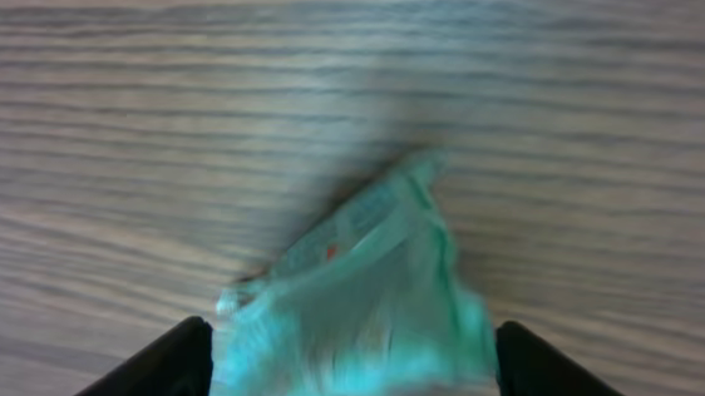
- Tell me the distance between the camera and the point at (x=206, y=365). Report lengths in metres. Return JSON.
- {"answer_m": 0.085}
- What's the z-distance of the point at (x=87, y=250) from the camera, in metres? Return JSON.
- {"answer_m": 0.198}
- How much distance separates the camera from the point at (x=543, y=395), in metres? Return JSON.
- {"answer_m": 0.072}
